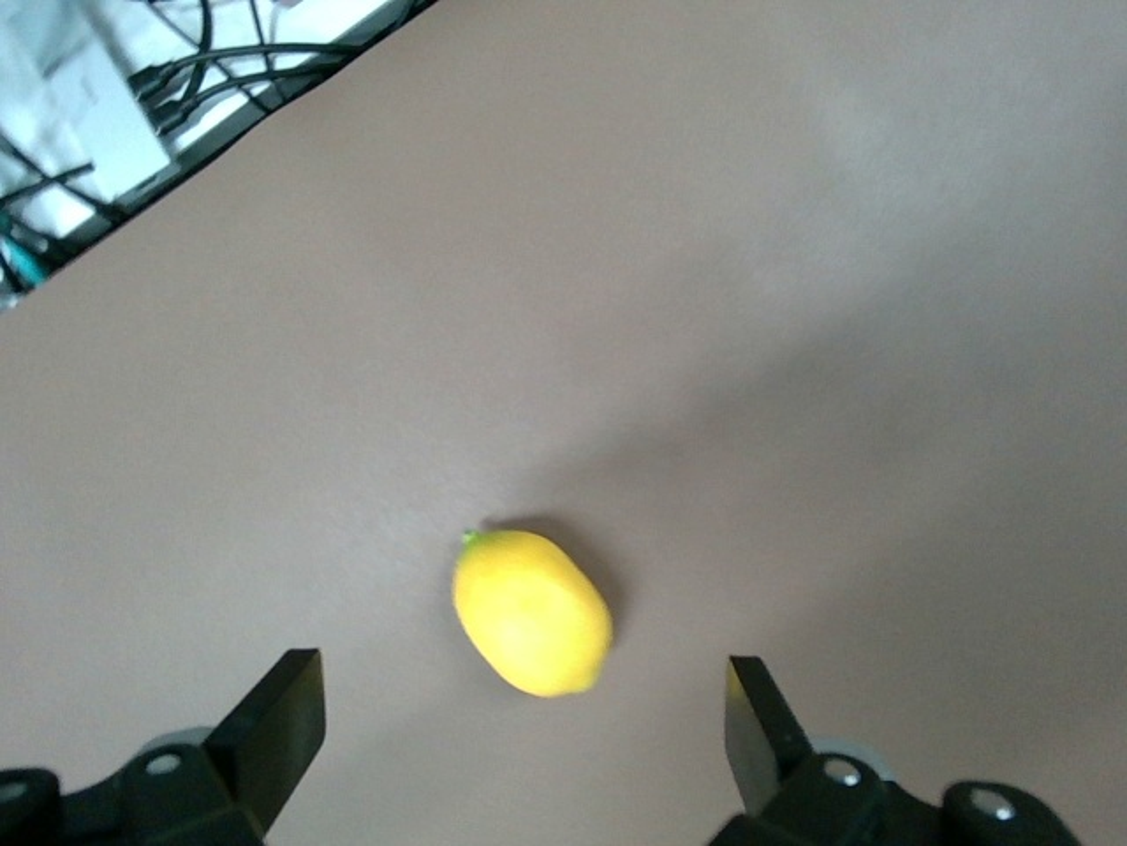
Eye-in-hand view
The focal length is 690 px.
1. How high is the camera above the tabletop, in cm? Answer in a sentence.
The camera is 36.2 centimeters above the tabletop.
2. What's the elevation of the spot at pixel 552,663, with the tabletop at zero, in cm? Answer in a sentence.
Relative to the tabletop, the height of the spot at pixel 552,663 is 5.2 centimeters.
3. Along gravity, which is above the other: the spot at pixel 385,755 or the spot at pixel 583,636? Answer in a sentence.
Of the spot at pixel 385,755 and the spot at pixel 583,636, the spot at pixel 583,636 is higher.
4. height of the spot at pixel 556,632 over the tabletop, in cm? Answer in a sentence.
Measured up from the tabletop, the spot at pixel 556,632 is at 5.3 centimeters.
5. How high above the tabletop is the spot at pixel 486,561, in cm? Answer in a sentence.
Relative to the tabletop, the height of the spot at pixel 486,561 is 4.3 centimeters.
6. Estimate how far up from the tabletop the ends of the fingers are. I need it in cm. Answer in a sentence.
To bring its tips level with the tabletop, the hand must descend 19.9 centimeters.
